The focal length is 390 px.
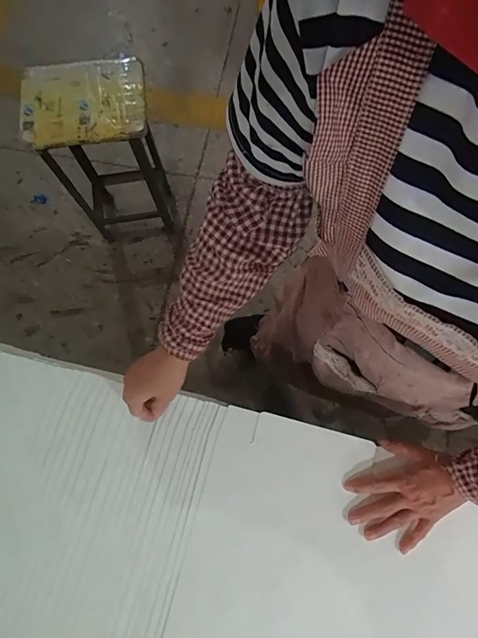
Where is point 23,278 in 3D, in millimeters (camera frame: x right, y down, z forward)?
(-813, -154, 1476)

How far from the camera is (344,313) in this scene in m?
0.462

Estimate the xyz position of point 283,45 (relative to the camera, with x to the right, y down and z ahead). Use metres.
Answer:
(0.026, -0.161, 0.226)

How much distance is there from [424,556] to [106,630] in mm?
456

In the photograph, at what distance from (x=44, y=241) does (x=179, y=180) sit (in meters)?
0.583

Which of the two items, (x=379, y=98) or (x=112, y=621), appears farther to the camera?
(x=112, y=621)

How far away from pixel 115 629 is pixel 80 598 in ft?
0.205

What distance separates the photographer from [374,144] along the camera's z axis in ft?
0.720

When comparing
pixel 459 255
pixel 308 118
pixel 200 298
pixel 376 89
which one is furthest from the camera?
pixel 200 298

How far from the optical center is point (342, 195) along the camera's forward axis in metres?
0.253

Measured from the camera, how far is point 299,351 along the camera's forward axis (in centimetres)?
70.6

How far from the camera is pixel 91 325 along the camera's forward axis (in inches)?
55.23

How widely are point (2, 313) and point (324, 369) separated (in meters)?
1.298

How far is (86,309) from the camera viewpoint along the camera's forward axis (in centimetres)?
141.2

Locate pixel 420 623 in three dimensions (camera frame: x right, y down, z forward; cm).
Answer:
(24.7, 41.2, 53.1)

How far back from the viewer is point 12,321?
4.757 feet

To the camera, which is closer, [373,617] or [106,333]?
[373,617]

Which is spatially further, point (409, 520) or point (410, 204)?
point (409, 520)

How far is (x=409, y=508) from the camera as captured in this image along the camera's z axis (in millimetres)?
530

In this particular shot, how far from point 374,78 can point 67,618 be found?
27.19 inches

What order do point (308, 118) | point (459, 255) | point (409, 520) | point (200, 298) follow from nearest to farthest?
point (459, 255)
point (308, 118)
point (200, 298)
point (409, 520)

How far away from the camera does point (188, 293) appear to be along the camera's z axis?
0.462 m

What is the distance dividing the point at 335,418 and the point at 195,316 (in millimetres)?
924
